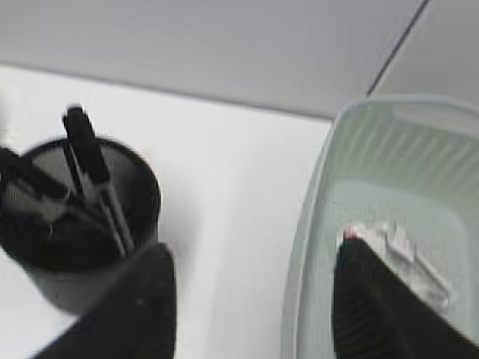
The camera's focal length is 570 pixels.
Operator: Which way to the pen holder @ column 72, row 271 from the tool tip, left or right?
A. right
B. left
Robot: B.
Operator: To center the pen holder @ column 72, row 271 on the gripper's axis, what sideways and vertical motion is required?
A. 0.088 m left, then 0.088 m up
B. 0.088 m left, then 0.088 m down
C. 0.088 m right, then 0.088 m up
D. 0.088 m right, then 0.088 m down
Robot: B.
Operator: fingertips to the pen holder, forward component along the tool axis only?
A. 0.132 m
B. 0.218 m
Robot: A.
